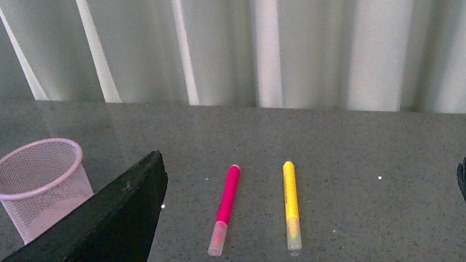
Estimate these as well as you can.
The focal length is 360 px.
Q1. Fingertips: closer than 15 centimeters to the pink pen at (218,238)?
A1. nope

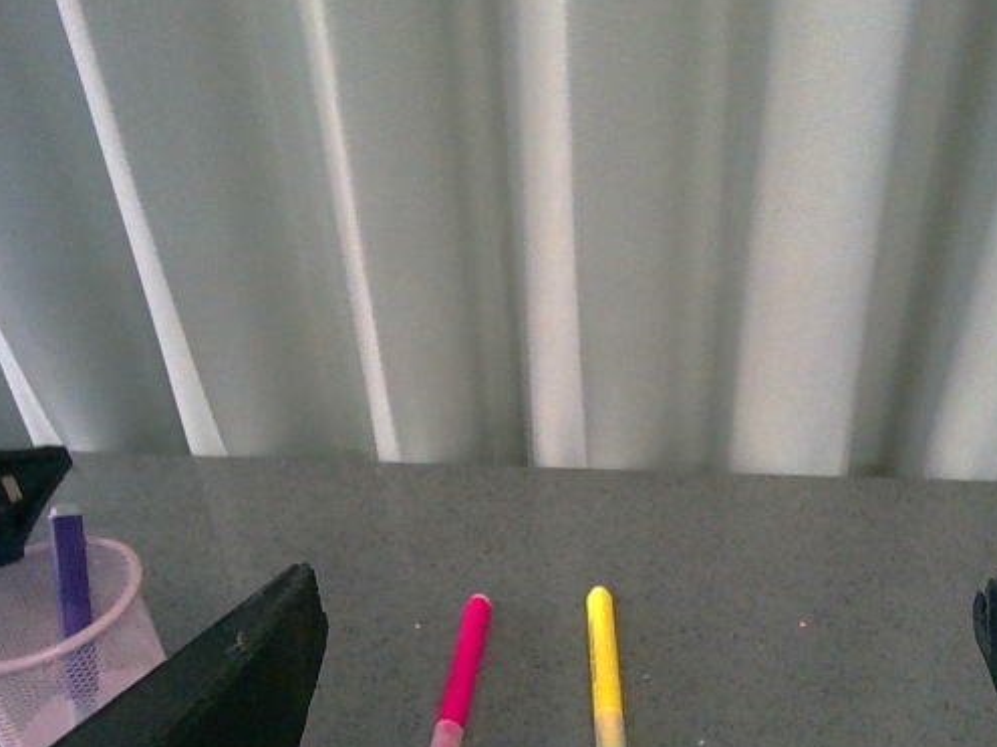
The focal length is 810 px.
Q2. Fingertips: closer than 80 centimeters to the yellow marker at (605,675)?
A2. yep

